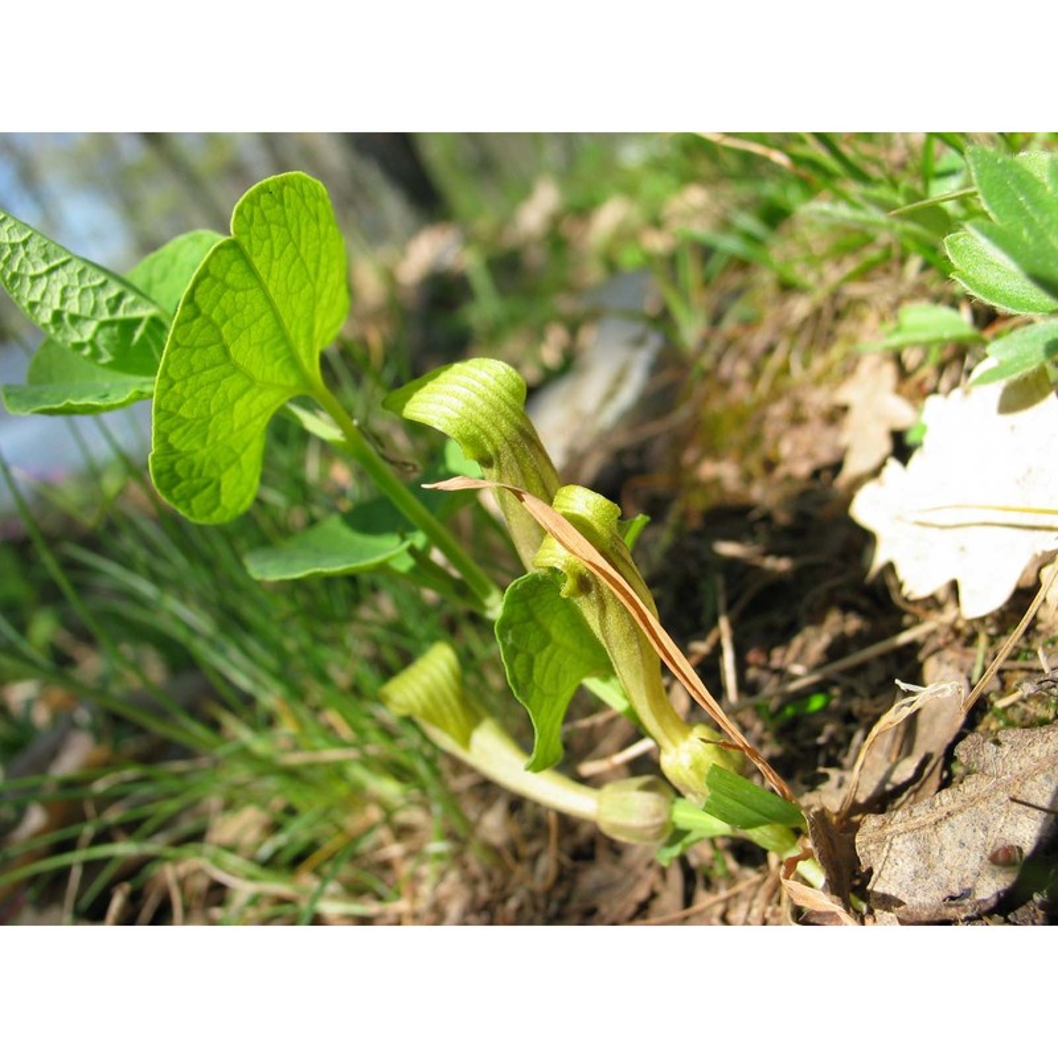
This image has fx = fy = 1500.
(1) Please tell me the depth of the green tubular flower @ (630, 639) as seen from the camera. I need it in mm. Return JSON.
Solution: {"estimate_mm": 150}
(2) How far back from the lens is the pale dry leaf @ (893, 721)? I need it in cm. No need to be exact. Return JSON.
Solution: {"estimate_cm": 15}
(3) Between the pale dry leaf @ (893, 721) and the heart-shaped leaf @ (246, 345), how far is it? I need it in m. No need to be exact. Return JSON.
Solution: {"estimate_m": 0.08}
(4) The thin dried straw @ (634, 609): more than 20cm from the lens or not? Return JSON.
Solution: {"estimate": false}
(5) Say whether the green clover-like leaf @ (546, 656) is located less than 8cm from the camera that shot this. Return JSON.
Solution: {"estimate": false}
